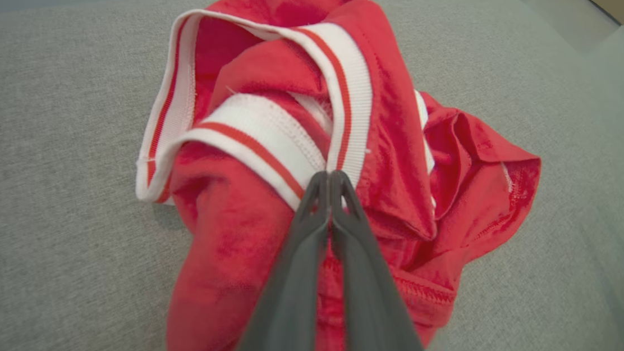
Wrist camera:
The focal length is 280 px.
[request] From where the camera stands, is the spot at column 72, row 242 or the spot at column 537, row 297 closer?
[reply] the spot at column 72, row 242
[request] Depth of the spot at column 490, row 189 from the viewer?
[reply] 7 inches
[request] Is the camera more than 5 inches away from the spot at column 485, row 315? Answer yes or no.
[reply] yes
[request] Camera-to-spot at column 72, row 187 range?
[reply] 6 inches
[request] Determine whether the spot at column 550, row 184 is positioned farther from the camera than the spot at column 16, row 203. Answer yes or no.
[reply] yes
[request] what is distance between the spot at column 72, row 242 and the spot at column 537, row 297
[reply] 11 inches
